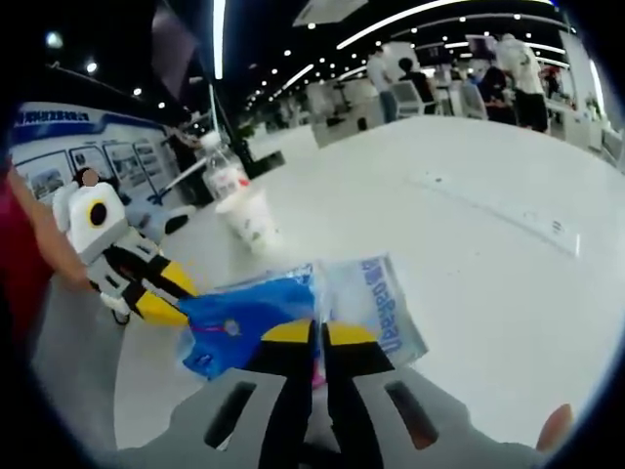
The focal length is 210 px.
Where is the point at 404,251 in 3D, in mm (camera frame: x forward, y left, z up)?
(192, -87, -21)

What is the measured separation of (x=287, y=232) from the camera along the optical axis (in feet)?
0.983

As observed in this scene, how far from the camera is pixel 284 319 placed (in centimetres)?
13.3

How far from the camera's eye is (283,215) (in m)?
0.350

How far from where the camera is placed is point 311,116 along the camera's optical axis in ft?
15.585

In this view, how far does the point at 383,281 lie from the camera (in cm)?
15.2

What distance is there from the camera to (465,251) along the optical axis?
160 millimetres

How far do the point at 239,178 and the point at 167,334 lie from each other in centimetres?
25.3

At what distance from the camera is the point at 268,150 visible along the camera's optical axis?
183.6 centimetres

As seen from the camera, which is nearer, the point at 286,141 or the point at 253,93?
the point at 286,141

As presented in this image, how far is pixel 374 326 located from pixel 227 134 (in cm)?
88.9

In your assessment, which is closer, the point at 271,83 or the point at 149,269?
the point at 149,269

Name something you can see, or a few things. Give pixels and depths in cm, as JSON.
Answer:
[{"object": "white table", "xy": [469, 243], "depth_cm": 16.4}]

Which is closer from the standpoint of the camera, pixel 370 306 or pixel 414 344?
pixel 414 344

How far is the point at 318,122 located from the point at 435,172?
527.5 centimetres

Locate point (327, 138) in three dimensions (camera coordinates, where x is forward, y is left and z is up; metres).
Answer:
(4.580, -0.259, 2.187)

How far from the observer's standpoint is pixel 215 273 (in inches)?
10.75

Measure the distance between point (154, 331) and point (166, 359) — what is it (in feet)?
0.228
